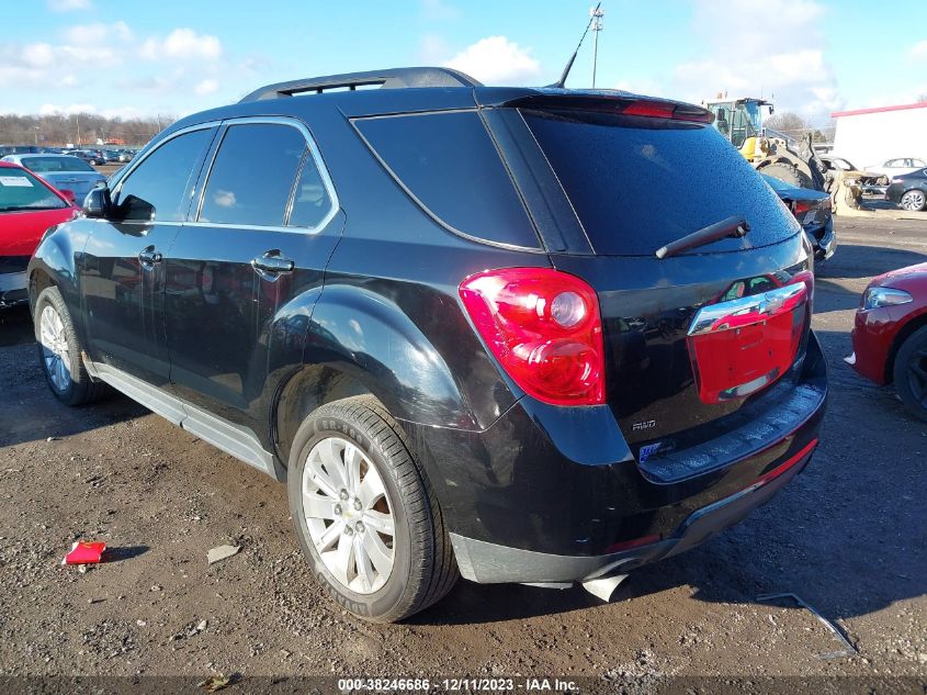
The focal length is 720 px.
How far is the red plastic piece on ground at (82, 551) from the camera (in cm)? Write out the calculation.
Opposite edges: (67, 553), (104, 552)
True span ≈ 16.0 cm
Span in the image = √((104 - 67)² + (553 - 552)²) = 37 px
Depth = focal length · true span / span in the image = 720 · 16.0 / 37 = 311.4 cm
